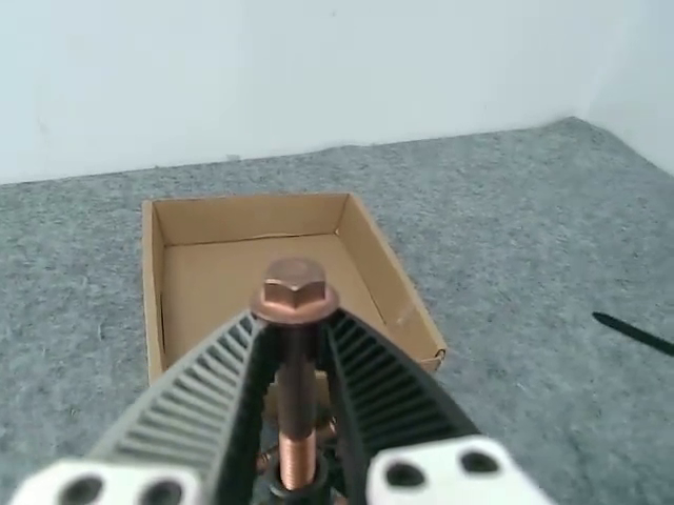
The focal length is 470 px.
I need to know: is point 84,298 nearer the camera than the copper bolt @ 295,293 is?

Nope.

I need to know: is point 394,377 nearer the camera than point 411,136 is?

Yep.

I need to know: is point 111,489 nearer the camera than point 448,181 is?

Yep.

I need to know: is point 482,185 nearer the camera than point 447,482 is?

Nope.

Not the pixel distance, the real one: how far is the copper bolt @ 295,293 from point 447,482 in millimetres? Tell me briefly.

Roughly 54 millimeters in a straight line.

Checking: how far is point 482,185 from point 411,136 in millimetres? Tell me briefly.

121 millimeters

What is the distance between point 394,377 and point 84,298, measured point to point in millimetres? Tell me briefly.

Looks like 284 millimeters.

